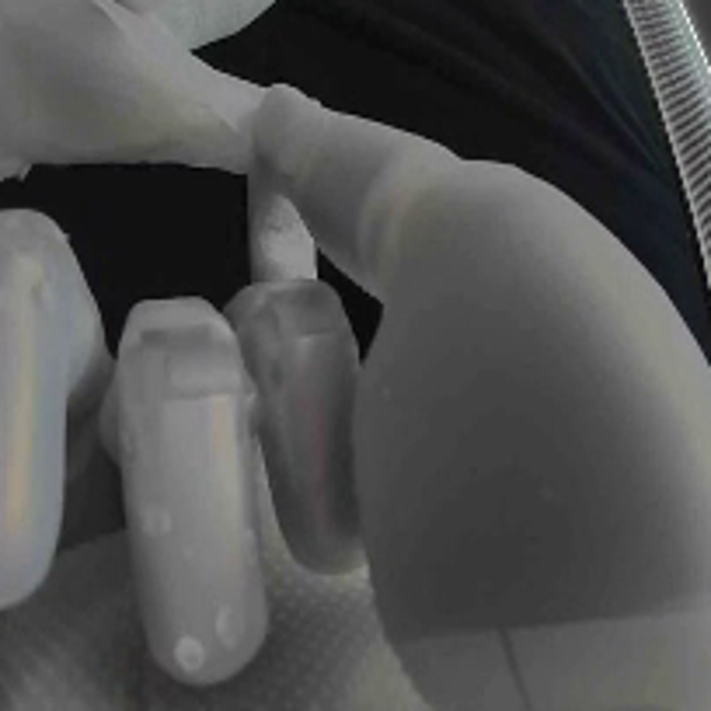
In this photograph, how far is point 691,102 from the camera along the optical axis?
3.707 ft

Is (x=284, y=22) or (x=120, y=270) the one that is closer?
(x=120, y=270)

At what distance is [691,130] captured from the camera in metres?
1.138

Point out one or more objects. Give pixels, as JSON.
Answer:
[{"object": "white sheet face mask", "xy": [12, 50]}]

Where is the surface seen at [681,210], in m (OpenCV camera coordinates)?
(0.981, -0.317, 1.174)

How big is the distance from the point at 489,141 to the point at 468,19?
0.271 m

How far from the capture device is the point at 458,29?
907 millimetres

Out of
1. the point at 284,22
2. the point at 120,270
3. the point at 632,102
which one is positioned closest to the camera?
the point at 120,270

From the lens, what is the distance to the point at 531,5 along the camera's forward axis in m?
1.062

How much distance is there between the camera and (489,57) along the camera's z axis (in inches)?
36.77

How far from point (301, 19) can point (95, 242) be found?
490 millimetres

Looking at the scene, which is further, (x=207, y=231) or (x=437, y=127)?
(x=437, y=127)

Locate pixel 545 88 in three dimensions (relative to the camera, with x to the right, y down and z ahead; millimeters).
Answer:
(464, -509, 1001)

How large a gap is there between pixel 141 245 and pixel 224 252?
0.106m

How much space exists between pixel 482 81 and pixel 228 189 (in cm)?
61.6

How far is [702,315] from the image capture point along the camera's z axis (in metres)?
1.101

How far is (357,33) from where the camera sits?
788 millimetres

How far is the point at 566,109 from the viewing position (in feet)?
3.351
